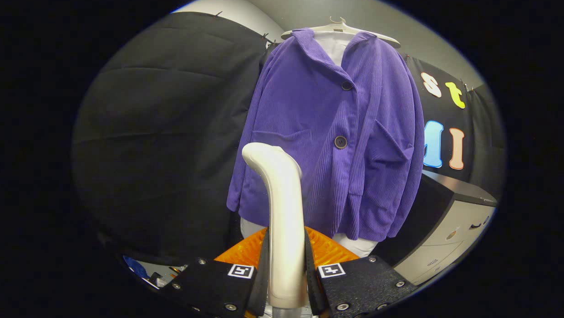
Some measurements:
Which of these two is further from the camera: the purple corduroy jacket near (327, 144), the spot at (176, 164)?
The spot at (176, 164)
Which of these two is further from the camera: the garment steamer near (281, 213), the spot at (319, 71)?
The spot at (319, 71)
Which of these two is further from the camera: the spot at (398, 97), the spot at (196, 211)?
The spot at (196, 211)
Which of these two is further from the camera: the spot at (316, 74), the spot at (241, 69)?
The spot at (241, 69)
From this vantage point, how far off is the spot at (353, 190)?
20.6 cm
